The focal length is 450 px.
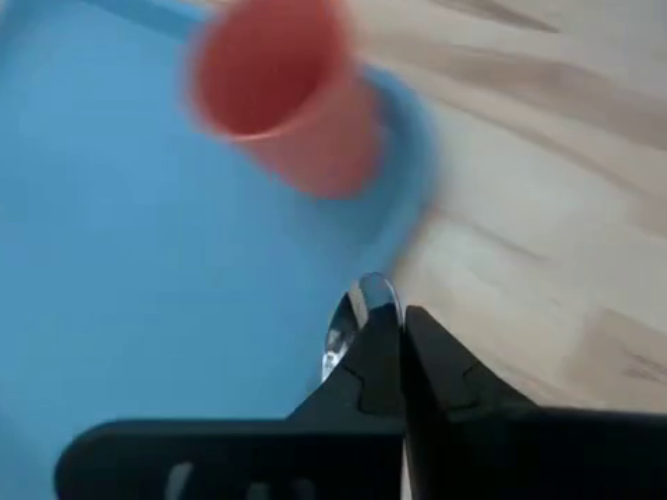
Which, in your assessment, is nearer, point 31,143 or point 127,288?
point 127,288

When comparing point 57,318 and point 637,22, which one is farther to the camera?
point 57,318

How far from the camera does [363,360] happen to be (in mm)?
75

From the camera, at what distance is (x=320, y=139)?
0.692 ft

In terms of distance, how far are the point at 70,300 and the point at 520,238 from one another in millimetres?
308

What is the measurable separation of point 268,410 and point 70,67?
0.345m

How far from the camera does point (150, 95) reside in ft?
1.164

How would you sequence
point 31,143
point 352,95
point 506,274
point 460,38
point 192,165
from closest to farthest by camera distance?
point 352,95 < point 506,274 < point 460,38 < point 192,165 < point 31,143

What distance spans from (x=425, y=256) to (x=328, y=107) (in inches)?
4.07

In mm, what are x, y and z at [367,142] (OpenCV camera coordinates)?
(19, -60, 252)

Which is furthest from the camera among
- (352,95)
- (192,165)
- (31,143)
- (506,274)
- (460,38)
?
(31,143)

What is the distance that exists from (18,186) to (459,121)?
355mm

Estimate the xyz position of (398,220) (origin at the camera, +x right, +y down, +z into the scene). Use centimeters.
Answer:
(3.8, -1.7, 26.4)

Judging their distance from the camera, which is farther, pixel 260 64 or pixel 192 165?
pixel 192 165

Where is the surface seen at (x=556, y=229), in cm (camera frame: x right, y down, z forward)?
(11.9, -1.1, 23.8)

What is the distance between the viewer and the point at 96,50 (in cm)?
38.9

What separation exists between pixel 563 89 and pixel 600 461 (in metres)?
0.271

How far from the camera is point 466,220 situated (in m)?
0.254

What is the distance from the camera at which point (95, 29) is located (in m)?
0.397

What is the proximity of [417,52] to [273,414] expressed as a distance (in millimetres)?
243

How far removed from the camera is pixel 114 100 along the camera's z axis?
36.6cm

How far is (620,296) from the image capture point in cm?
22.0

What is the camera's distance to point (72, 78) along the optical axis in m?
0.390
